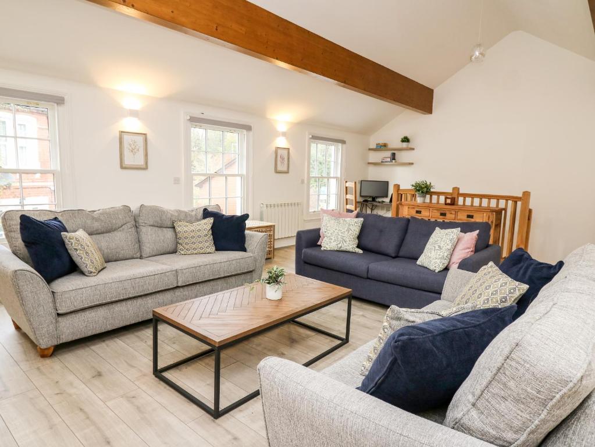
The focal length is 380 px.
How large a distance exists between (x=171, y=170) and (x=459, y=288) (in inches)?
150

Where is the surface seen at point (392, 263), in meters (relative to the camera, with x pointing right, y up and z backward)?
(0.91, -0.38, -3.67)

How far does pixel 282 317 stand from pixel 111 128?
3.31 m

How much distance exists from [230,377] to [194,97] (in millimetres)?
3767

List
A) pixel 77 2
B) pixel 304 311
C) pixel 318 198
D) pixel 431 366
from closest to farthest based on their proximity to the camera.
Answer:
pixel 431 366 < pixel 304 311 < pixel 77 2 < pixel 318 198

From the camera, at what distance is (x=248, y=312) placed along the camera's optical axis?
241 cm

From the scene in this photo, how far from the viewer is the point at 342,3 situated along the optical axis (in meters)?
3.95

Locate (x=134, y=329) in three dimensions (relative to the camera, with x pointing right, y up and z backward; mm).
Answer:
(-1322, -857, -3109)

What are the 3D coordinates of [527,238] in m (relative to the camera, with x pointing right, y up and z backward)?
(3.24, -0.21, -5.39)

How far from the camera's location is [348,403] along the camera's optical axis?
1.06m

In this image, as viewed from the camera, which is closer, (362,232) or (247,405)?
(247,405)

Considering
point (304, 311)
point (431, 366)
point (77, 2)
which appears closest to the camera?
point (431, 366)

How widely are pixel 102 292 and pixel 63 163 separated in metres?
2.05

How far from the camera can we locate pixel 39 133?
3.98m

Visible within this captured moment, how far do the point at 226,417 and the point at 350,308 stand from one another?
47.6 inches

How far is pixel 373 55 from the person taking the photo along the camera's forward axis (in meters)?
5.16

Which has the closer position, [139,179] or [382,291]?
[382,291]

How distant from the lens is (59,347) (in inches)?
108

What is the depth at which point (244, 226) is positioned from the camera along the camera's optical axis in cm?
403

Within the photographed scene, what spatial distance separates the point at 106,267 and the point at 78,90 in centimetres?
216

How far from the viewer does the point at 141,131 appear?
15.2 feet

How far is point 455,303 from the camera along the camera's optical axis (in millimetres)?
2070

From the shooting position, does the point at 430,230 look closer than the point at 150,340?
No
